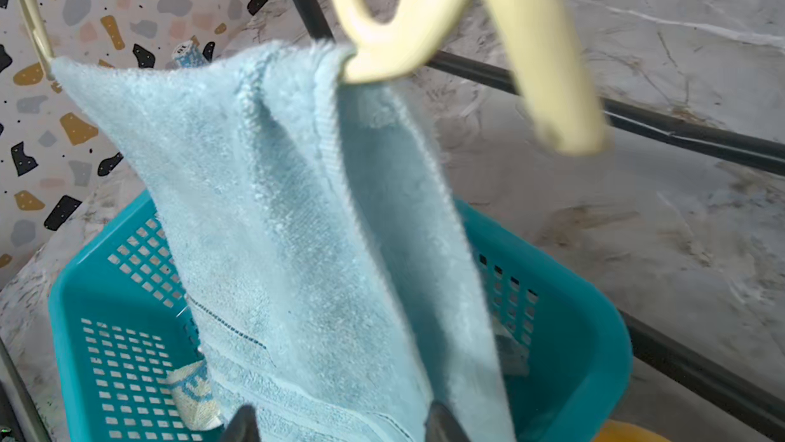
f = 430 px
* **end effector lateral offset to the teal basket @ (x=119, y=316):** left 19.9 cm
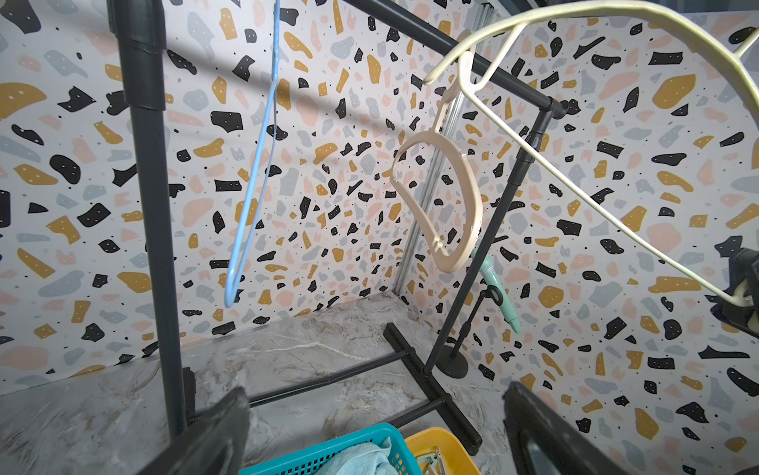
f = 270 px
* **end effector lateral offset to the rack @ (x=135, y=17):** left 17.1 cm
